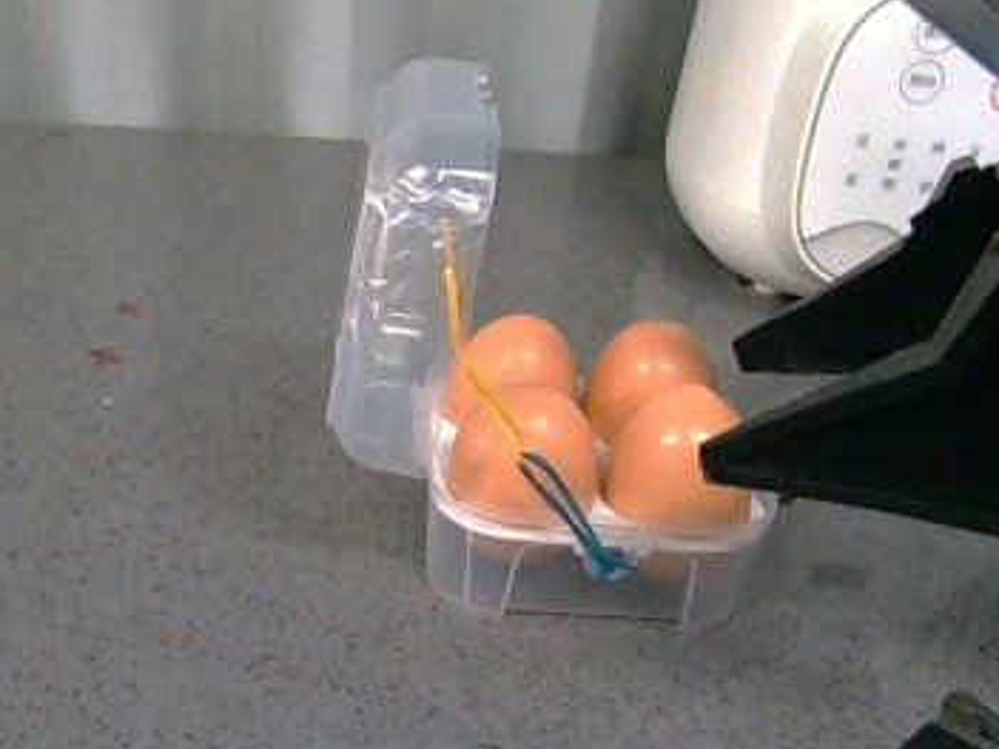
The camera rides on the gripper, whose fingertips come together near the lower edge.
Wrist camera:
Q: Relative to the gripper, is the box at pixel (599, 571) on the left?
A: No
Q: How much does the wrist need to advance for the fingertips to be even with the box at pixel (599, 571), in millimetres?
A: 184
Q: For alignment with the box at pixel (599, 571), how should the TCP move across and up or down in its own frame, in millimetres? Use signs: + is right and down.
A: [63, 106]
